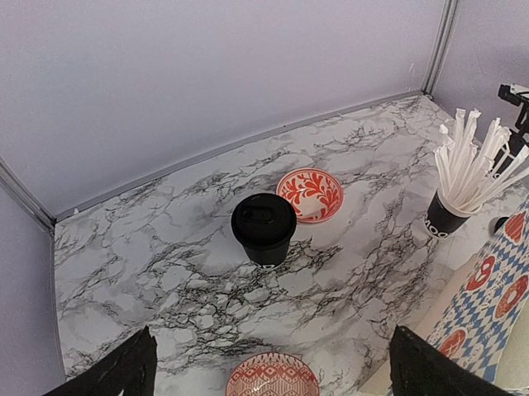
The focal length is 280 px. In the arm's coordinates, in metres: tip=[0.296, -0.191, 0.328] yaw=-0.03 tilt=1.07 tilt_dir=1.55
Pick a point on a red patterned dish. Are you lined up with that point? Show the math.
Red patterned dish: at (267, 374)
Going straight down, the gripper lands at: (279, 373)
Error right in the image ≈ -0.016 m
Error up in the image ≈ -0.002 m
Image right, in the arm's axes = (cos(yaw), sin(yaw)) = (cos(-0.03), sin(-0.03)) = (1.000, -0.030)
Image up, in the arm's axes = (-sin(yaw), cos(yaw)) = (0.030, 1.000)
Move = error right × image right + error up × image up = -0.016 × (1.000, -0.030) + (-0.002) × (0.030, 1.000) = (-0.016, -0.002) m
New position = tip + move = (0.296, -0.191) + (-0.016, -0.002) = (0.280, -0.193) m
Length of the move = √((-0.016)² + (-0.002)²) = 0.016 m
Lined up (within 0.02 m)? 0.016 < 0.02, so yes
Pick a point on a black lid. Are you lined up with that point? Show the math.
Black lid: at (263, 218)
Going straight down, the gripper lands at: (279, 373)
Error right in the image ≈ -0.016 m
Error up in the image ≈ 0.193 m
Image right, in the arm's axes = (cos(yaw), sin(yaw)) = (cos(-0.03), sin(-0.03)) = (1.000, -0.030)
Image up, in the arm's axes = (-sin(yaw), cos(yaw)) = (0.030, 1.000)
Move = error right × image right + error up × image up = -0.016 × (1.000, -0.030) + 0.193 × (0.030, 1.000) = (-0.010, 0.193) m
New position = tip + move = (0.296, -0.191) + (-0.010, 0.193) = (0.286, 0.002) m
Length of the move = √((-0.010)² + 0.193²) = 0.193 m
Lined up (within 0.02 m)? 0.193 ≥ 0.02, so no
